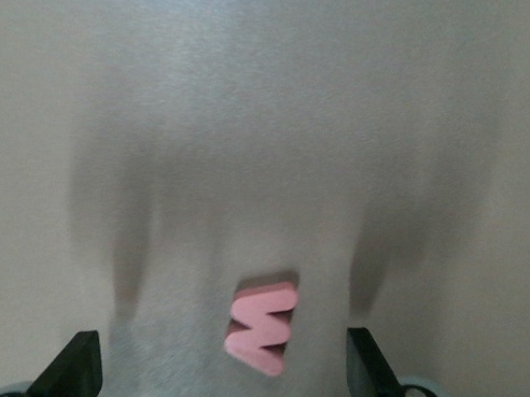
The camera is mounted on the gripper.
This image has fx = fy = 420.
Distance, please: fingertips to the red zigzag letter.
=> approximately 0.010 m
